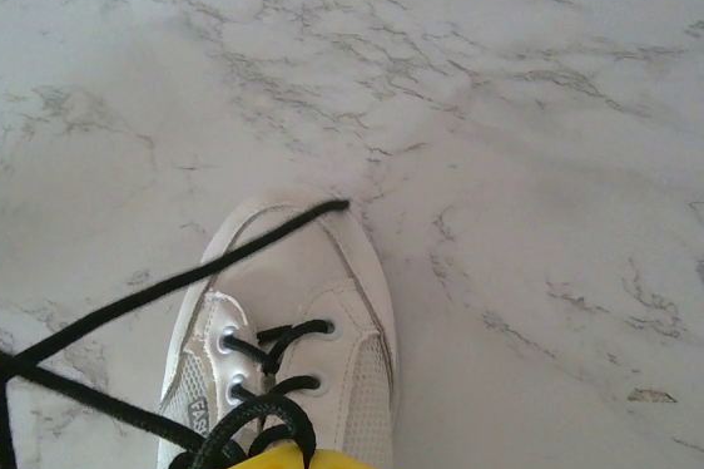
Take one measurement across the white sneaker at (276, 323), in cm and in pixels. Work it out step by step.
True size ≈ 8.2 cm
Edges: (182, 304), (396, 348)
Size in the image = √((396 − 182)² + (348 − 304)²) = 218 px
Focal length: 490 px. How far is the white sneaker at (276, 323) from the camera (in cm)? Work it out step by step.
Distance from the camera = focal length × true size ÷ size in the image = 490 × 8.2 ÷ 218 = 18.4 cm
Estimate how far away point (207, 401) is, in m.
0.16
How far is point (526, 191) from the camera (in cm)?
22.3
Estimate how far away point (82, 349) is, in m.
0.24
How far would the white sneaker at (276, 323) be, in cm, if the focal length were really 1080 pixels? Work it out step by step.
Distance from the camera = focal length × true size ÷ size in the image = 1080 × 8.2 ÷ 218 = 40.6 cm
